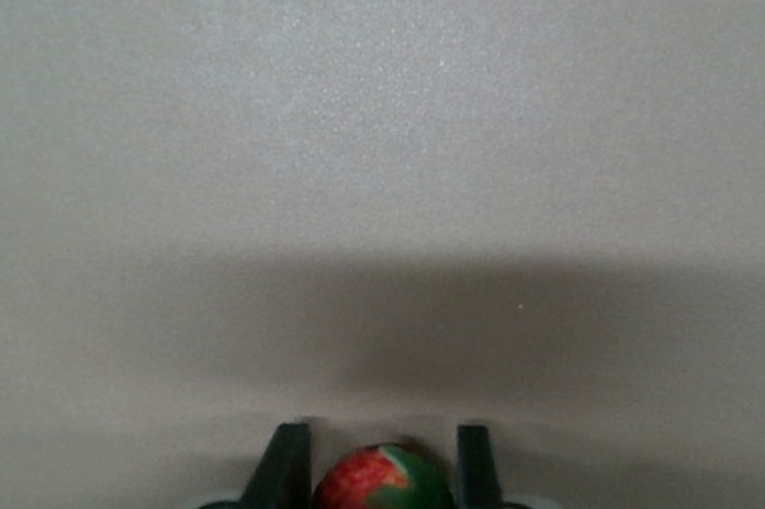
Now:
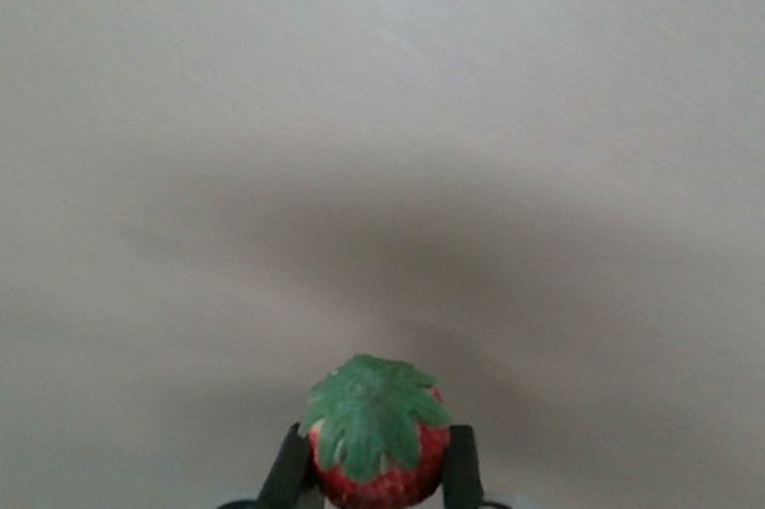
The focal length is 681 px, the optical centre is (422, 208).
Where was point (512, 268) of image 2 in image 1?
[523, 402]
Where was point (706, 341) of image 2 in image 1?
out of view
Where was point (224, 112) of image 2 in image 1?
[101, 291]
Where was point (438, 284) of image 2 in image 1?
[431, 447]
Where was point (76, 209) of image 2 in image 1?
out of view
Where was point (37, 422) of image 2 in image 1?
out of view
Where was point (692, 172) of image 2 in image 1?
[727, 214]
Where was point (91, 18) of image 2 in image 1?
out of view
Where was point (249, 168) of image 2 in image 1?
[148, 354]
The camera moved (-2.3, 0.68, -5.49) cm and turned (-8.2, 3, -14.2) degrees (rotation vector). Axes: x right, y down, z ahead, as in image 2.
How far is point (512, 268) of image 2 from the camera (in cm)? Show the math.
Match in image 1: (523, 402)
Lens distortion: small
With the camera's turn undone = (523, 402) rotated by (8.2, -3, 14.2) degrees = (448, 314)
Disparity in x = 448 - 512 = -64 px
Pixels from centre = 448 - 422 = 26 px
Depth = (focal length * move right - pixels from centre * move ahead) / disparity = (681 * (-2.3) - 26 * (-5.49)) / (-64) = (-1566.3 - (-142.74)) / (-64) = -1423.56 / (-64) = 22.2 cm
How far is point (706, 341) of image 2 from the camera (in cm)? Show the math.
Match in image 1: out of view, so can't triangulate
Estimated depth: about 22.6 cm
